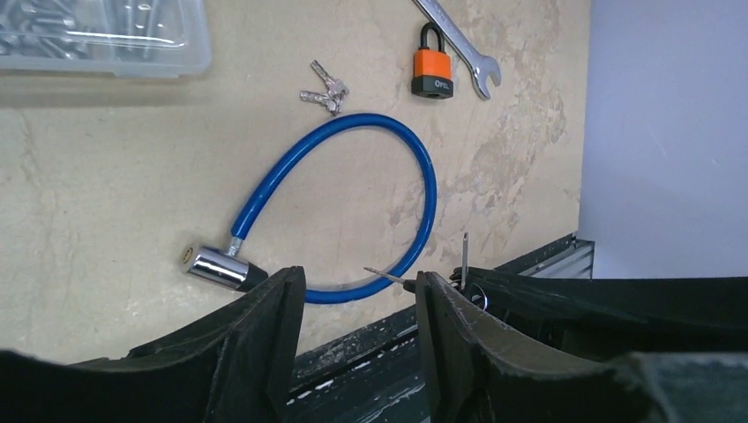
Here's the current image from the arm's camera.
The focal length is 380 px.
If we only count the gripper's forward direction, how far is the wrench near (x=459, y=40) from the fingertips? Use a full sentence. The gripper's remaining advance to be level with the wrench near (x=459, y=40) is 0.335m.
To center the gripper on the wrench near (x=459, y=40), go left or right? Use a full sentence. From the hand's current position, the wrench near (x=459, y=40) is to the right.
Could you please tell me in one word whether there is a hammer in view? No
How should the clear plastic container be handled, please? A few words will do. Keep it level to avoid spills.
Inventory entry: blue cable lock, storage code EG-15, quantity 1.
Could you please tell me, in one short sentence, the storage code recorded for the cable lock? The storage code is EG-15.
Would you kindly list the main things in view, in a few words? Cable lock, keys, padlock, wrench, clear container, black gripper.
